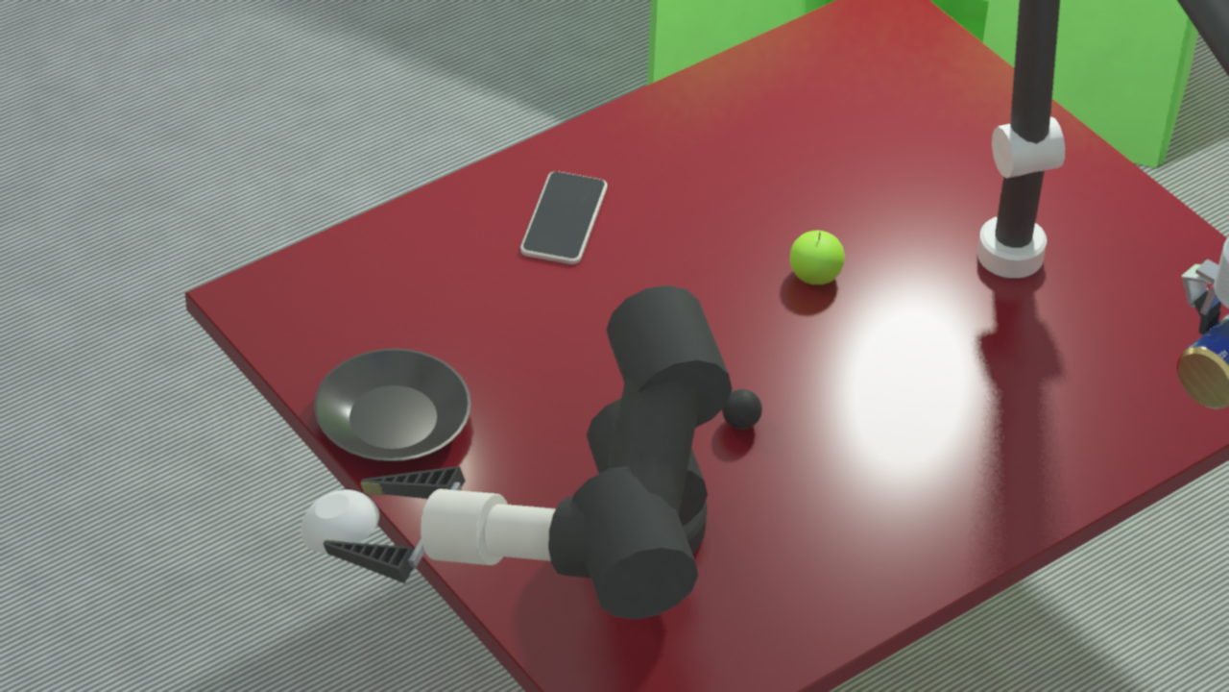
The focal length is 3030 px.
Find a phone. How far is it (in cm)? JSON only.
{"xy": [564, 217], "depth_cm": 342.3}
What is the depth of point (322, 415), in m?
3.173
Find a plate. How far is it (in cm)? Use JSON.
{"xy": [392, 404], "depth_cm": 321.3}
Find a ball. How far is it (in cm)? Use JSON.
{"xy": [742, 409], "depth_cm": 317.7}
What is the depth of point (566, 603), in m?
3.029
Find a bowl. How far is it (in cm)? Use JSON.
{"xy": [339, 519], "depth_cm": 295.9}
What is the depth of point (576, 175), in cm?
347.5
